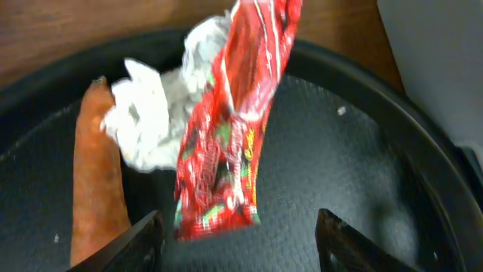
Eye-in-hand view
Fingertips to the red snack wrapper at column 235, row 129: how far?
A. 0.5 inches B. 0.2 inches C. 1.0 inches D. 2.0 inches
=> D.
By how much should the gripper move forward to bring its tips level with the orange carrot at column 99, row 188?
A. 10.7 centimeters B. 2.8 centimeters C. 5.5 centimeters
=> B.
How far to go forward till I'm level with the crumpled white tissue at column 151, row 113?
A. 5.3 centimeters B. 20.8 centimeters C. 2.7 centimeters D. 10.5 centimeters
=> A.
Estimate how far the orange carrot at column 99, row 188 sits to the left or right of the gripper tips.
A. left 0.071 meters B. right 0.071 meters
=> A.
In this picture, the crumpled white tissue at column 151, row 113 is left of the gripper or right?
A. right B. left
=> B.
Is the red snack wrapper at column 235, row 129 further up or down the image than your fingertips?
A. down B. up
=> B.
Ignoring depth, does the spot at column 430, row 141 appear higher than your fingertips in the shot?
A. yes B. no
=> A.
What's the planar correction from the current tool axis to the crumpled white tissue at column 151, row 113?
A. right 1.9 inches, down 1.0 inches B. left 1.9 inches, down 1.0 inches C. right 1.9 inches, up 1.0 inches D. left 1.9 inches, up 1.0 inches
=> D.
